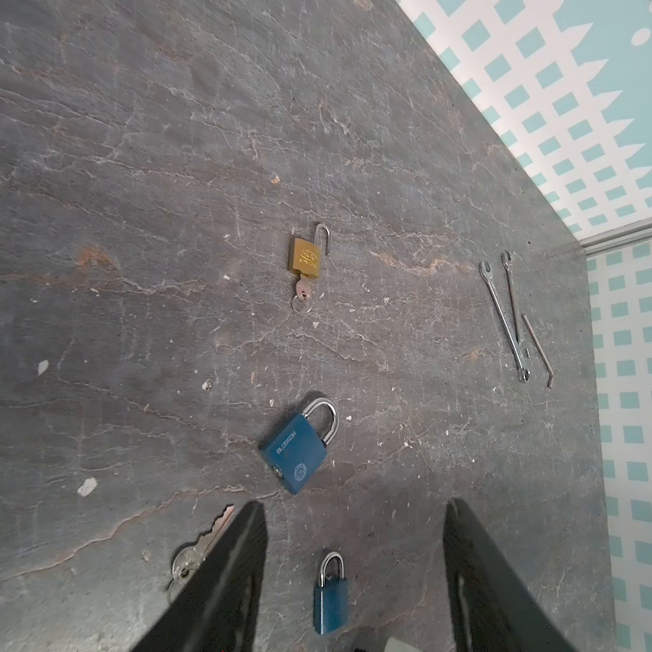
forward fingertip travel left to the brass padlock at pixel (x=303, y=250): 21.4 cm.
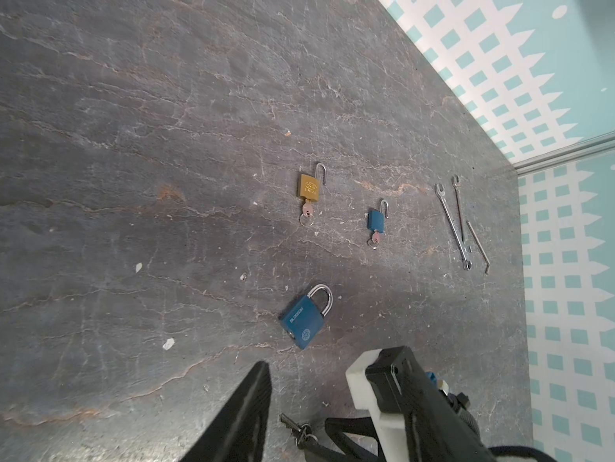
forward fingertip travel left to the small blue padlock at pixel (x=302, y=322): 13.3 cm.
